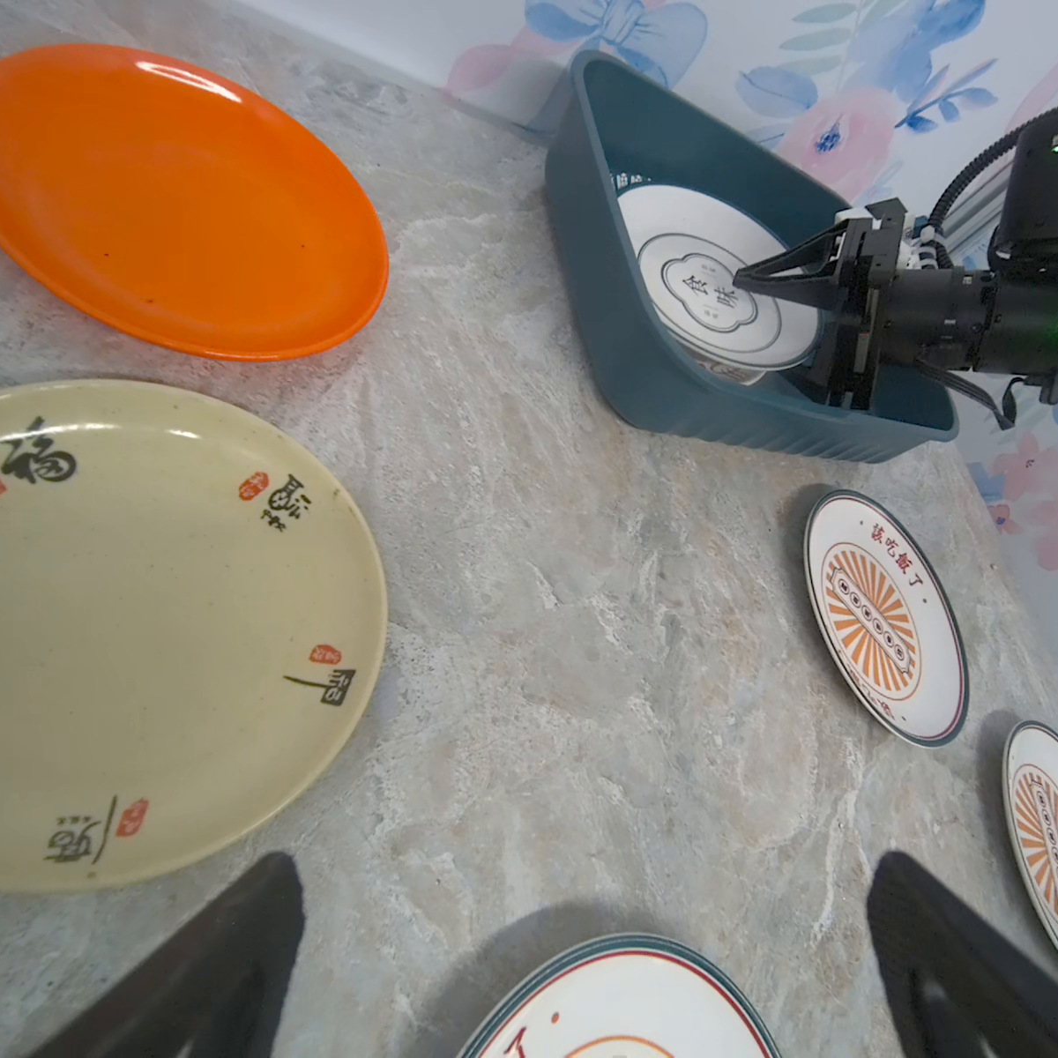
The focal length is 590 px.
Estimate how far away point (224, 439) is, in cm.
22.7
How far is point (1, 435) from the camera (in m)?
0.190
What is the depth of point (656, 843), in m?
0.273
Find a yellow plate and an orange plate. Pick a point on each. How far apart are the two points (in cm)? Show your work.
Yellow plate: at (73, 592), depth ≈ 19.2 cm
Orange plate: at (156, 192), depth ≈ 25.9 cm
Difference in the image plane ≈ 16.0 cm
Depth difference = 25.9 - 19.2 = 6.7 cm
Straight-line distance = √(difference in the image plane² + depth difference²) = √(16.0² + 6.7²) = 17.3 cm
